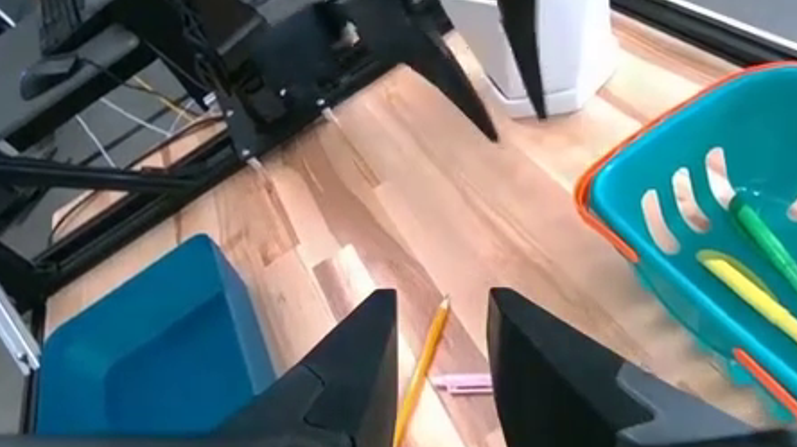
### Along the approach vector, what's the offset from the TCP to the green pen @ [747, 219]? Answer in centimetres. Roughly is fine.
Close to 27cm.

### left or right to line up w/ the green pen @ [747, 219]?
From what I can see, right.

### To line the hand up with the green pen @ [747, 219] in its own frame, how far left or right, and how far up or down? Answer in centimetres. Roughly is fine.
The gripper should go 23cm right and 9cm down.

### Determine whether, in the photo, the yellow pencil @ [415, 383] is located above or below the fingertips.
The yellow pencil @ [415, 383] appears below the fingertips in the photo.

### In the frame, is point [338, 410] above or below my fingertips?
In the frame, point [338, 410] is below the fingertips.

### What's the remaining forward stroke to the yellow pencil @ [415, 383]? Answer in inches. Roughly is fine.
About 10in along the axis.

